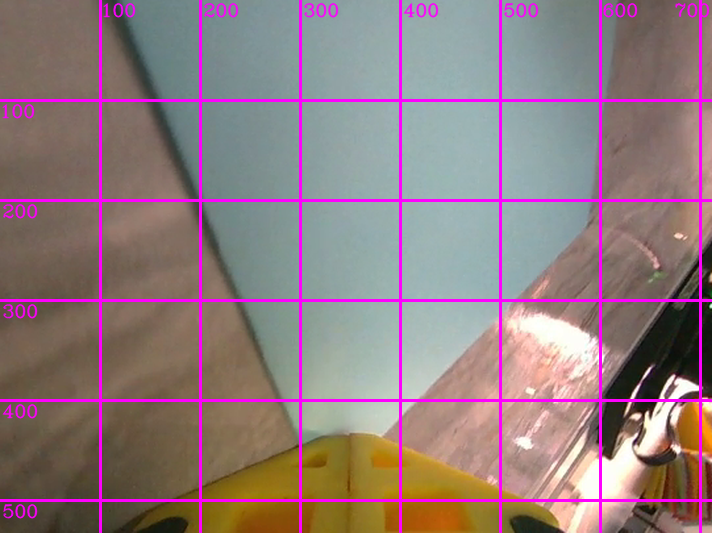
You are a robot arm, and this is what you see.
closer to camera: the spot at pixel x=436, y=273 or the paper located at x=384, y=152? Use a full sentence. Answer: Measured from the camera, the closer of the spot at pixel x=436, y=273 and the paper located at x=384, y=152 is the paper located at x=384, y=152.
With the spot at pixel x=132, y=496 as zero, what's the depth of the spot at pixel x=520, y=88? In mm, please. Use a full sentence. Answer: From the camera, the spot at pixel x=520, y=88 is more distant than the spot at pixel x=132, y=496 by 32 millimetres.
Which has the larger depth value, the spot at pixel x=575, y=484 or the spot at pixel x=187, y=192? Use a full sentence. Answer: When the spot at pixel x=575, y=484 and the spot at pixel x=187, y=192 are compared by camera distance, the farther is the spot at pixel x=575, y=484.
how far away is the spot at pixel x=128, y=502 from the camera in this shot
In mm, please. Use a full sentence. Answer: Relative to the camera, the spot at pixel x=128, y=502 sits at a depth of 61 millimetres.
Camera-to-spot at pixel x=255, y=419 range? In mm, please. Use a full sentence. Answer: The camera is separated from the spot at pixel x=255, y=419 by 73 millimetres.
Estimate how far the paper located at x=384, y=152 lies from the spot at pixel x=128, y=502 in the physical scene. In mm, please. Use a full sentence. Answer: The straight-line distance between the spot at pixel x=128, y=502 and the paper located at x=384, y=152 is 56 millimetres.
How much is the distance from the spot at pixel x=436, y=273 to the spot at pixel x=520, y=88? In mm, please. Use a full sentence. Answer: The segment joining the spot at pixel x=436, y=273 and the spot at pixel x=520, y=88 has a length of 36 millimetres.
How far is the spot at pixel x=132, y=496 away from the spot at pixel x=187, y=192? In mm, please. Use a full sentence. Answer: The segment joining the spot at pixel x=132, y=496 and the spot at pixel x=187, y=192 has a length of 38 millimetres.
